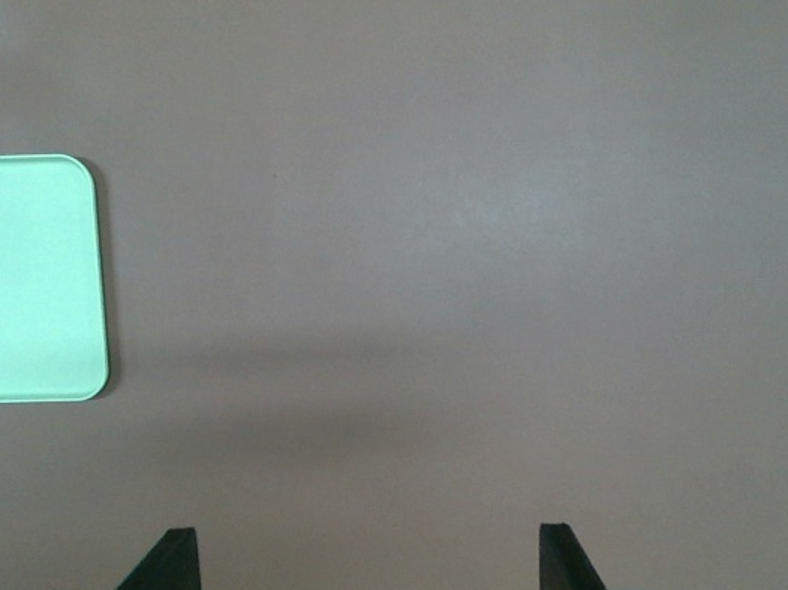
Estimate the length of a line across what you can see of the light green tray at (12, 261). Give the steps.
True size ≈ 26.7 cm
Edge pixels: (16, 156), (16, 400)
Size in pixels = 400 - 156 = 244 px
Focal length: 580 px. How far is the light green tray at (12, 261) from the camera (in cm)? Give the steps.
Depth = focal length * true size / size in pixels = 580 * 26.7 / 244 = 63.5 cm
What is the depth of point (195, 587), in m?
0.147
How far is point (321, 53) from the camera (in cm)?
60.2
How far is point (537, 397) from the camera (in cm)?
63.8
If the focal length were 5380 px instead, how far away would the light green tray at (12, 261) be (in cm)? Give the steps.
Depth = focal length * true size / size in pixels = 5380 * 26.7 / 244 = 588.7 cm
